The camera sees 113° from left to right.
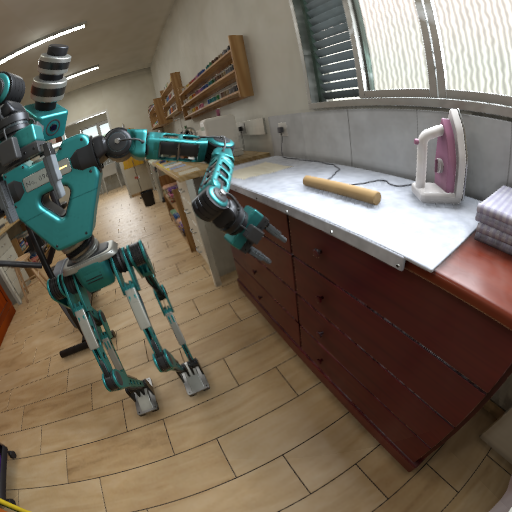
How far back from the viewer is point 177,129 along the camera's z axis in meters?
3.82

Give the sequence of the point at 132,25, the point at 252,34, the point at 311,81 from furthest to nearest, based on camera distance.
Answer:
the point at 132,25, the point at 252,34, the point at 311,81

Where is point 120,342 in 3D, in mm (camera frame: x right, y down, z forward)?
(-879, 561, 1459)

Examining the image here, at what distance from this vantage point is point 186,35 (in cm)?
200.2

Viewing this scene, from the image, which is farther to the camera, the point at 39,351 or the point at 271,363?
the point at 39,351

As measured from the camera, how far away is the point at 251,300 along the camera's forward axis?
1.59 metres

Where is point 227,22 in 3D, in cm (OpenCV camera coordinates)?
(-20.4, -166.8, 131.2)

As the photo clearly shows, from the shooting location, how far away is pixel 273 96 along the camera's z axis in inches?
51.60

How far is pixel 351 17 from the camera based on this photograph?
639 mm

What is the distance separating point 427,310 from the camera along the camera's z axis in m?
0.43

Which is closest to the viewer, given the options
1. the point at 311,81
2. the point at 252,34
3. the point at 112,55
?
the point at 311,81

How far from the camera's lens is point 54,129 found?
1.601 ft

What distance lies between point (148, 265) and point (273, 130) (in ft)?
3.65

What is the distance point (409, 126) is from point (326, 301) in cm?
66.3

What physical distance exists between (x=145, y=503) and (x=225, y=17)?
2782 mm

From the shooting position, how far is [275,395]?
103.4 centimetres

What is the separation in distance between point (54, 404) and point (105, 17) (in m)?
3.71

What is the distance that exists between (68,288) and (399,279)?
3.145 feet

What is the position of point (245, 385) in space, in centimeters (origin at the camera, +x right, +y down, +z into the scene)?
(-4.9, 60.4, 110.6)

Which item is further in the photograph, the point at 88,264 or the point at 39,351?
the point at 39,351

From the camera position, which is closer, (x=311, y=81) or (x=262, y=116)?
(x=311, y=81)

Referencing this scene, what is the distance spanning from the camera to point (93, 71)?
3.23m

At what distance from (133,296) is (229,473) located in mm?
759
